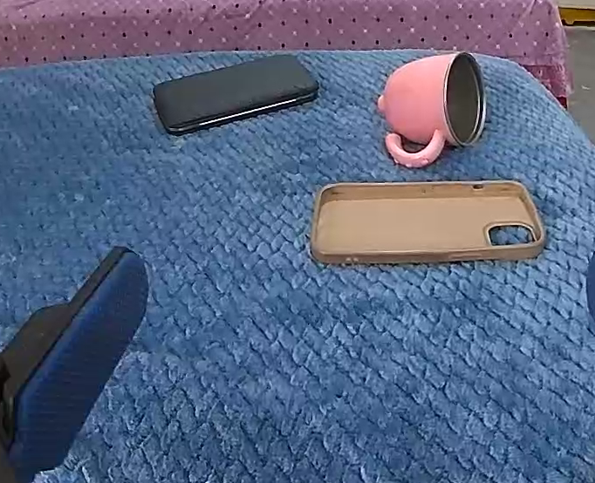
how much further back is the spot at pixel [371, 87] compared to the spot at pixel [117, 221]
5.7 inches
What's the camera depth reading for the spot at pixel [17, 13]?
41.2 inches
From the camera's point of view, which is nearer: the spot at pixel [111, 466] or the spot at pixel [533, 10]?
The spot at pixel [111, 466]
